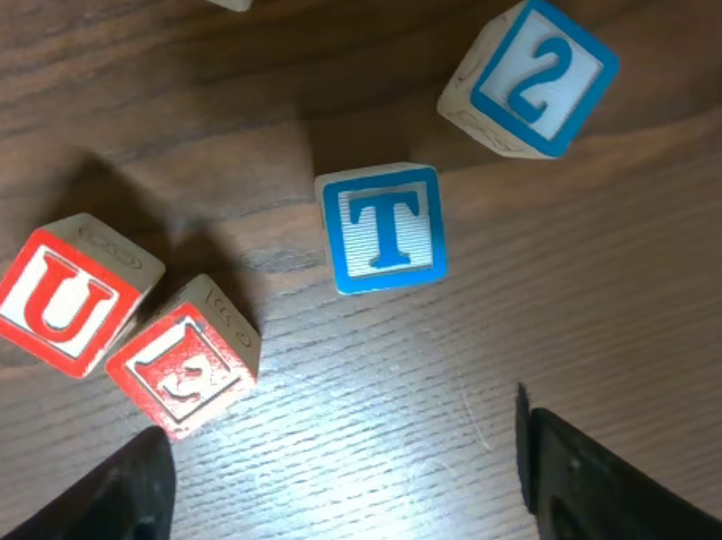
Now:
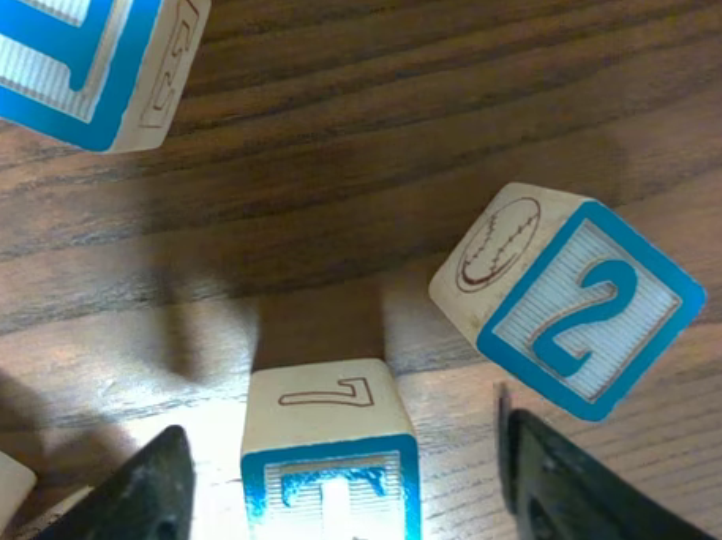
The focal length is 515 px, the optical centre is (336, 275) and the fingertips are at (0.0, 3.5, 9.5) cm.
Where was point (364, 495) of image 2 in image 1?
[404, 214]
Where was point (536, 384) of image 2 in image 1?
[511, 128]
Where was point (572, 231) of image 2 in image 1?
[525, 18]
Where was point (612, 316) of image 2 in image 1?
[557, 78]
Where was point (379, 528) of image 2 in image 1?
[416, 242]
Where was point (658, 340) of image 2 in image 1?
[590, 95]
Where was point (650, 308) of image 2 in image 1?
[581, 73]
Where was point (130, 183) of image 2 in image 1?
[227, 39]
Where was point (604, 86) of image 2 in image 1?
out of view
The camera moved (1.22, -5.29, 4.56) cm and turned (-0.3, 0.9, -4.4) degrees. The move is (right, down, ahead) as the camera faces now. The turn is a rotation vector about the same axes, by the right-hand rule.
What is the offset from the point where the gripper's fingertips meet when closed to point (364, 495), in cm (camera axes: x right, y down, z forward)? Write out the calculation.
In image 1: (404, 214)
Lens distortion: small
With the camera's turn undone = (404, 214) rotated by (0.3, -0.9, 4.4) degrees = (400, 216)
Disparity in y = 216 − 495 = -279 px
Pixels from centre = 216 − 275 = -59 px
Depth = (focal length × move down − pixels from centre × move ahead) / disparity = (515 × (-5.29) − (-59) × 4.56) / (-279) = (-2724.35 − (-269.04)) / (-279) = -2455.31 / (-279) = 8.8 cm
Right of the camera = (x − centre x) × depth / focal length = (364 − 336) × 8.8 / 515 = 0.5 cm
Down from the camera = (y − centre y) × depth / focal length = (495 − 275) × 8.8 / 515 = 3.8 cm
Offset = (right, down, depth) − fingertips = (0.5, 3.8, 8.8) − (0.0, 3.5, 9.5) = (0.5, 0.3, -0.7) cm
Between the fingers? yes
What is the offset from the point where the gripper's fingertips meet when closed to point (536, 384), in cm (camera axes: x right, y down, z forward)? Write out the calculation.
In image 1: (511, 128)
Lens distortion: small
With the camera's turn undone = (511, 128) rotated by (0.3, -0.9, 4.4) degrees = (513, 139)
Disparity in y = 139 − 384 = -245 px
Pixels from centre = 139 − 275 = -136 px
Depth = (focal length × move down − pixels from centre × move ahead) / disparity = (515 × (-5.29) − (-136) × 4.56) / (-245) = (-2724.35 − (-620.16)) / (-245) = -2104.19 / (-245) = 8.6 cm
Right of the camera = (x − centre x) × depth / focal length = (536 − 336) × 8.6 / 515 = 3.3 cm
Down from the camera = (y − centre y) × depth / focal length = (384 − 275) × 8.6 / 515 = 1.8 cm
Offset = (right, down, depth) − fingertips = (3.3, 1.8, 8.6) − (0.0, 3.5, 9.5) = (3.3, -1.7, -0.9) cm
Between the fingers? no
